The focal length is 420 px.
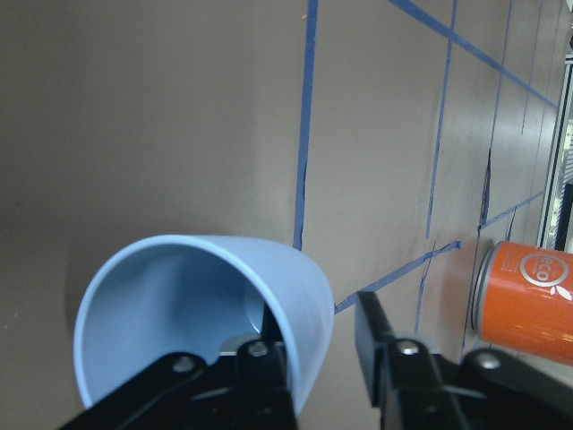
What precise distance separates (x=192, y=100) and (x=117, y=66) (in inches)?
1.45

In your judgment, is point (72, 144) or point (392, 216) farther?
point (392, 216)

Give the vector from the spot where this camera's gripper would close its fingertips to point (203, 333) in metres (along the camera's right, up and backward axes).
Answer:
(-0.056, -0.021, -0.049)

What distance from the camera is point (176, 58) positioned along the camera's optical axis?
180mm

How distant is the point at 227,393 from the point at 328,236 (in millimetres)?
220

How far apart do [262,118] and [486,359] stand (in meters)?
0.17

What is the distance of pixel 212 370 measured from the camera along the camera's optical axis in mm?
110

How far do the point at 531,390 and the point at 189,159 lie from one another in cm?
15.7

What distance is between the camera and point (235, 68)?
20.7 centimetres

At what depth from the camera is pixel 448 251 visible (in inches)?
21.39

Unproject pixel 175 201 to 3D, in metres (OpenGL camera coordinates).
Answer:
(-0.055, 0.006, -0.192)

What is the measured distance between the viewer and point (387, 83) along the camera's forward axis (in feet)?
1.09

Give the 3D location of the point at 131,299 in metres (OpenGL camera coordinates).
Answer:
(-0.064, -0.034, -0.165)

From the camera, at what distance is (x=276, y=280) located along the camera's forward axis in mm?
154

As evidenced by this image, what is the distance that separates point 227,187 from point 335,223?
113 mm

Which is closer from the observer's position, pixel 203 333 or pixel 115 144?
pixel 115 144

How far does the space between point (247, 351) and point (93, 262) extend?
89mm

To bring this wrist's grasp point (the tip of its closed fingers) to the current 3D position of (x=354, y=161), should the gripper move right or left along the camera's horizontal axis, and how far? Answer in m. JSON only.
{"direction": "right", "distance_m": 0.034}

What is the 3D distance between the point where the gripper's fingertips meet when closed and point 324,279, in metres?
0.10

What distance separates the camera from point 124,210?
0.17 meters

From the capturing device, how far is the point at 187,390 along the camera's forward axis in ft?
0.34

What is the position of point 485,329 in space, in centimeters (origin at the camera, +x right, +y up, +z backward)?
(31.9, -19.2, -69.6)

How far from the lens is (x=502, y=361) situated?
0.338 feet

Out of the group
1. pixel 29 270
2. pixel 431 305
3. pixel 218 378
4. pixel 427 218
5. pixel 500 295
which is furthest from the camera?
pixel 500 295

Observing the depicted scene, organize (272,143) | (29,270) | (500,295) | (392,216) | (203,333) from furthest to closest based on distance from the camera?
(500,295)
(392,216)
(272,143)
(203,333)
(29,270)

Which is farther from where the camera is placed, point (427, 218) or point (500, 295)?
point (500, 295)

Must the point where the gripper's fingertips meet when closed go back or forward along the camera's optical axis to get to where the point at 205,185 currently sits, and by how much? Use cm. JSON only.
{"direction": "forward", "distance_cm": 4.6}
